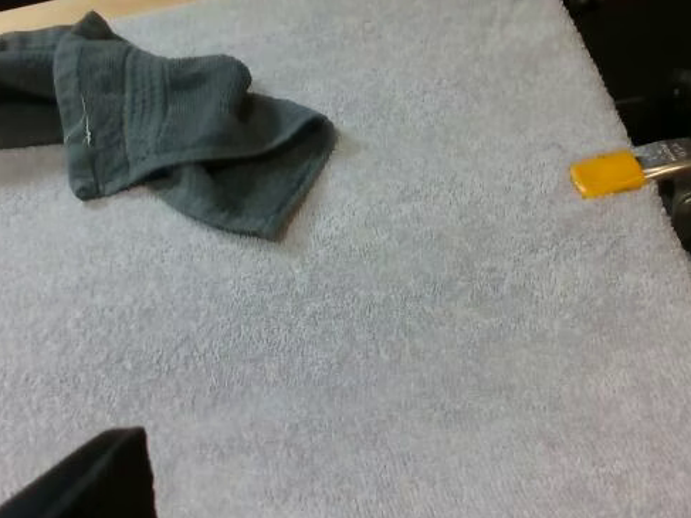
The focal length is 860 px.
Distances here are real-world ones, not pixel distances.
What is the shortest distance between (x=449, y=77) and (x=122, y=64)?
195 mm

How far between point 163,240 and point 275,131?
0.294 feet

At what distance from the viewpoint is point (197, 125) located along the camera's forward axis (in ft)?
1.625

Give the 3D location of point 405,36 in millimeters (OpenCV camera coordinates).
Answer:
(38, -141, 553)

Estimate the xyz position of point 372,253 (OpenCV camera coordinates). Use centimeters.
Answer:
(1.4, -0.3, 43.6)

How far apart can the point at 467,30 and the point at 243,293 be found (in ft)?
0.766

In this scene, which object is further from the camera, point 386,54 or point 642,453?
point 386,54

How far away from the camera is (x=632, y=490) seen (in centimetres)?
32.8

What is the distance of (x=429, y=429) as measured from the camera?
362 mm

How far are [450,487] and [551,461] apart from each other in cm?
4.2

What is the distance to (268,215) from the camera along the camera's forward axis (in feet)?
1.509

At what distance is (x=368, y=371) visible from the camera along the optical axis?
1.273ft

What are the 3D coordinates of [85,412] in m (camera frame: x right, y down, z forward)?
(-0.119, 0.071, 0.403)

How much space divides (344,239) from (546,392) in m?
0.137

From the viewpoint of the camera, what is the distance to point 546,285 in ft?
1.317

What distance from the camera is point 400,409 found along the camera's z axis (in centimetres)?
37.2

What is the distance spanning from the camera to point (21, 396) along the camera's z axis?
41.7 cm

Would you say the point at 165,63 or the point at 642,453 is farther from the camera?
the point at 165,63

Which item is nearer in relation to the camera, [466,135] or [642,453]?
[642,453]

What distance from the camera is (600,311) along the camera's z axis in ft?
1.268

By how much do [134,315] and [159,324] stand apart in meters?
0.016
